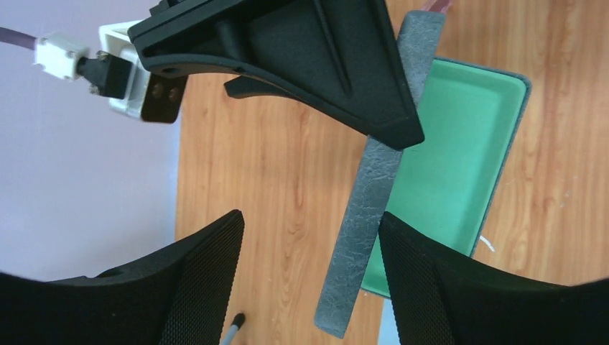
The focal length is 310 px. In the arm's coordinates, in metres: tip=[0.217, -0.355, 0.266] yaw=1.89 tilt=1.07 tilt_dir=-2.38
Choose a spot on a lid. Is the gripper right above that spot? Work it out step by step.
Lid: pixel (366, 187)
Where the gripper would land: (447, 202)
Gap right in the image ≈ 0.027 m, ignoring height (the point only appears left of the landing spot because of the viewpoint)
Gap up in the image ≈ 0.014 m
Image right, in the arm's axes = (cos(yaw), sin(yaw)) = (cos(1.89), sin(1.89)) = (-0.314, 0.949)
Image up, in the arm's axes = (-sin(yaw), cos(yaw)) = (-0.949, -0.314)
Move = gap right · image right + gap up · image up = 0.027 · (-0.314, 0.949) + 0.014 · (-0.949, -0.314) = (-0.022, 0.021) m
Target = tip + move = (0.217, -0.355) + (-0.022, 0.021) = (0.195, -0.334) m
Length of the move = √((-0.022)² + 0.021²) = 0.030 m
Lined up (within 0.02 m)? 0.030 ≥ 0.02, so no
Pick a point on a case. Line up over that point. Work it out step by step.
Case: pixel (445, 158)
Where the gripper would land: (447, 202)
Gap right in the image ≈ 0.036 m
Gap up in the image ≈ 0.035 m
Image right, in the arm's axes = (cos(yaw), sin(yaw)) = (cos(1.89), sin(1.89)) = (-0.314, 0.949)
Image up, in the arm's axes = (-sin(yaw), cos(yaw)) = (-0.949, -0.314)
Move = gap right · image right + gap up · image up = 0.036 · (-0.314, 0.949) + 0.035 · (-0.949, -0.314) = (-0.045, 0.023) m
Target = tip + move = (0.217, -0.355) + (-0.045, 0.023) = (0.172, -0.332) m
Length of the move = √((-0.045)² + 0.023²) = 0.051 m
Lined up already (within 0.02 m)? 0.051 ≥ 0.02, so no
